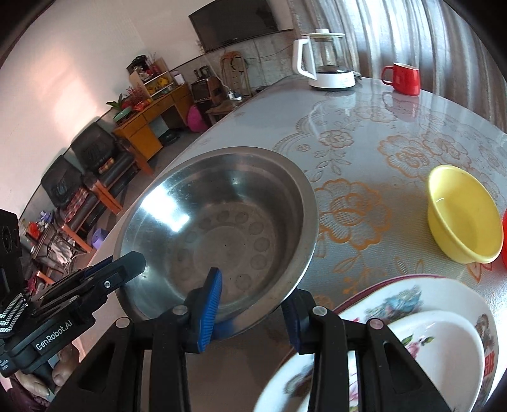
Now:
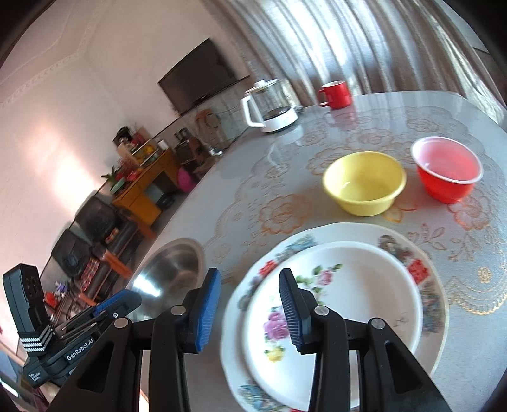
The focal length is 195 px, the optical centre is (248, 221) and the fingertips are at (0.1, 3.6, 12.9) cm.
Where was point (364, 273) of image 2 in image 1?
[447, 357]
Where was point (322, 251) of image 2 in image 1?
[429, 323]
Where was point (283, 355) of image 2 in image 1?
out of view
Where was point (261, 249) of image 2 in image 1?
[317, 262]
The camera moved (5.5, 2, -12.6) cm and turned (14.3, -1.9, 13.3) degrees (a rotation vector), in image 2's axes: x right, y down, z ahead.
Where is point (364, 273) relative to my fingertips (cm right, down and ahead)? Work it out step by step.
Same point in image 1: (447, 357)
Lens distortion: too large to triangulate
Estimated depth ~ 14.9 cm
Right of the camera ~ 10.5 cm
Down from the camera ~ 4.8 cm
Offset = (right, down, depth) - fingertips = (10.5, 4.8, 14.9) - (0.1, 3.6, 12.9) = (10.4, 1.2, 2.0) cm
Is that point where the fingertips would close? no
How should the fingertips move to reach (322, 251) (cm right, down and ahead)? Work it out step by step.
Same point in image 1: (429, 323)
Lens distortion: too large to triangulate
Estimated depth ~ 17.6 cm
Right of the camera ~ 7.2 cm
Down from the camera ~ 2.9 cm
Offset = (right, down, depth) - fingertips = (7.2, 2.9, 17.6) - (0.1, 3.6, 12.9) = (7.1, -0.7, 4.7) cm
Is that point where the fingertips would close? no
